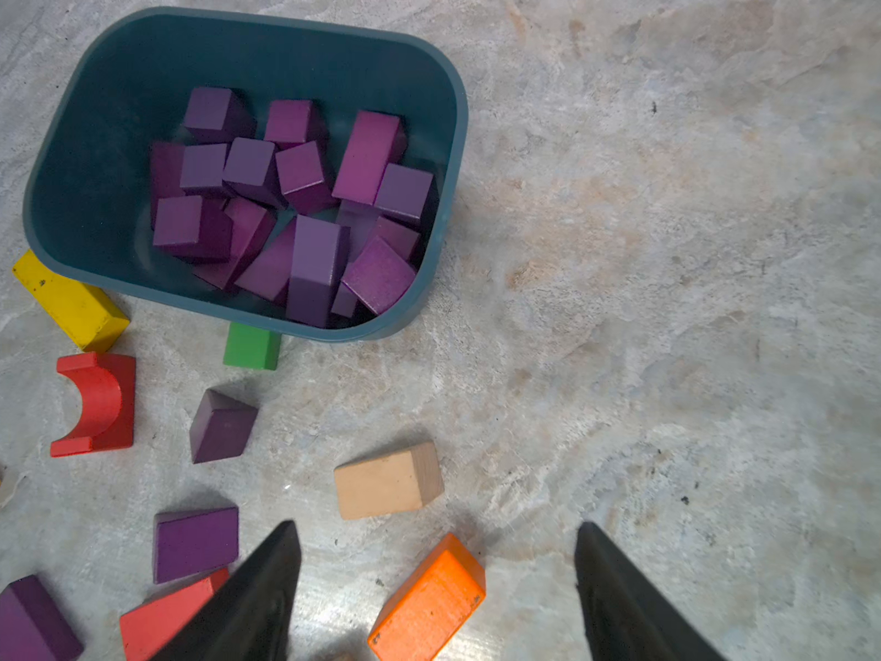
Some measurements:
Interpolating halfway from the tan block @ column 393, row 483 toward the red block @ column 100, row 373, is the new point to the left or right of where you started? Answer: left
Which way should the wrist shift in the image, right or left, to go from hovering above the tan block @ column 393, row 483 to hovering above the purple brick @ column 195, row 538? Answer: left
